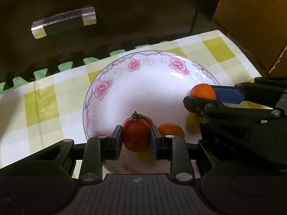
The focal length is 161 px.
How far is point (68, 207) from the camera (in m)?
0.041
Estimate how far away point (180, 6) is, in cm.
23.9
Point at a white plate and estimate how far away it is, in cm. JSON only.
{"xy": [99, 86], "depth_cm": 19.9}
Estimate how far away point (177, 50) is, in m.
0.274
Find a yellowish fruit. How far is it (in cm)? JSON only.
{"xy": [193, 123], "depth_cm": 18.3}
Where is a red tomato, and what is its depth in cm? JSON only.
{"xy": [135, 134], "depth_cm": 13.0}
